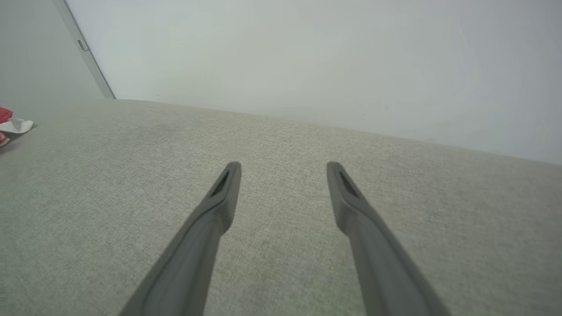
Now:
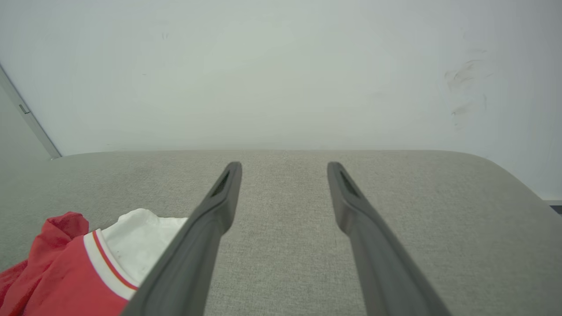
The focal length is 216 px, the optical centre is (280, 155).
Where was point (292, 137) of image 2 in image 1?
[381, 117]
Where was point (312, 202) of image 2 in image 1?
[470, 277]
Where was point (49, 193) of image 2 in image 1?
[55, 138]
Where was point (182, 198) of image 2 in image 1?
[199, 190]
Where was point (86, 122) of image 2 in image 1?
[136, 64]
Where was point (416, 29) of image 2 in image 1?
out of view
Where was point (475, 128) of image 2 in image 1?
out of view
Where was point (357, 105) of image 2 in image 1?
[513, 80]
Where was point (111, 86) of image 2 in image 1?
[161, 20]
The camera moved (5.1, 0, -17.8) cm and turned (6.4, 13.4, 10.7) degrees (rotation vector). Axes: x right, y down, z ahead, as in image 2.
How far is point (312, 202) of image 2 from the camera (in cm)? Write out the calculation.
In image 1: (470, 277)
Lens distortion: too large to triangulate
Depth ≈ 31.9 cm
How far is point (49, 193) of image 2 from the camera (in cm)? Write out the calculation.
In image 1: (55, 138)
Lens distortion: too large to triangulate
Depth ≈ 40.5 cm
